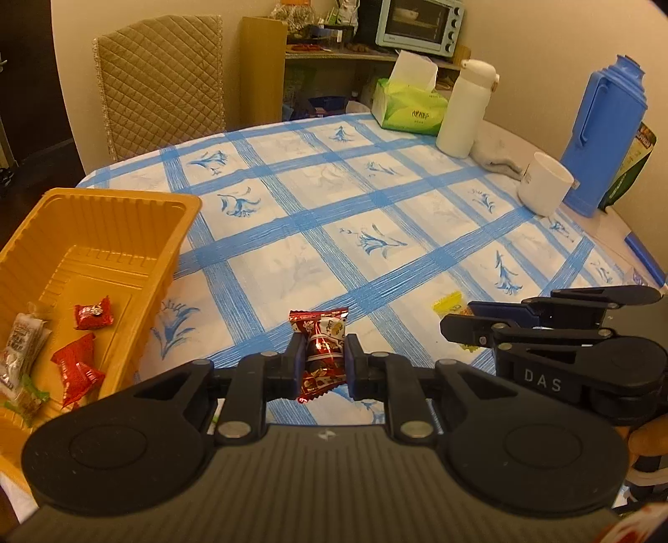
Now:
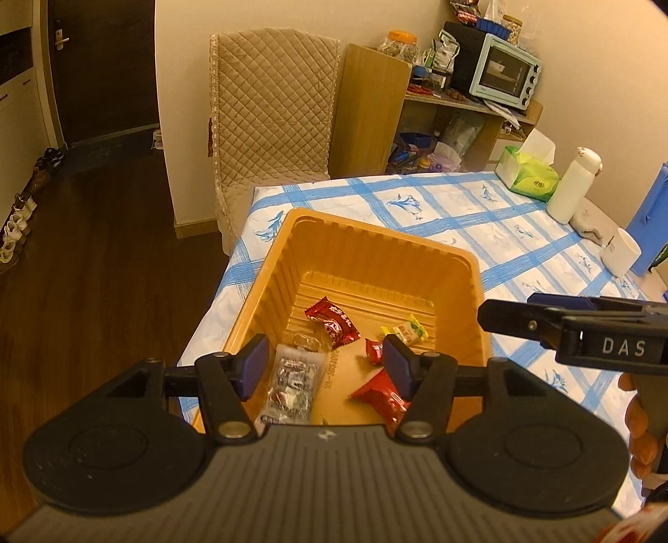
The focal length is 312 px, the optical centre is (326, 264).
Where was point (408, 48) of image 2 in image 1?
[300, 9]
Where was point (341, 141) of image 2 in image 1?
[246, 116]
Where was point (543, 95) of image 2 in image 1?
[469, 38]
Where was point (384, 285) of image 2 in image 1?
[127, 250]
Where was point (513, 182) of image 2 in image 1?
[384, 117]
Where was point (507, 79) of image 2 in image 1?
[423, 25]
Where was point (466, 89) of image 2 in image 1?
[372, 41]
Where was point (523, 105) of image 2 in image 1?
[447, 52]
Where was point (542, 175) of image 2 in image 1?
[424, 104]
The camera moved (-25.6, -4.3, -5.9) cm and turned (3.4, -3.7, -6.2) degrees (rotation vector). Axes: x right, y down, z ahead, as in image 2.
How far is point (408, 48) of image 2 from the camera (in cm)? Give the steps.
Match in image 1: (300, 9)
Lens distortion: too large to triangulate
Depth by eye ≈ 94.8 cm
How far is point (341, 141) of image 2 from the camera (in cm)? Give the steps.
Match in image 1: (246, 116)
Lens distortion: too large to triangulate
Depth by eye ≈ 126.7 cm
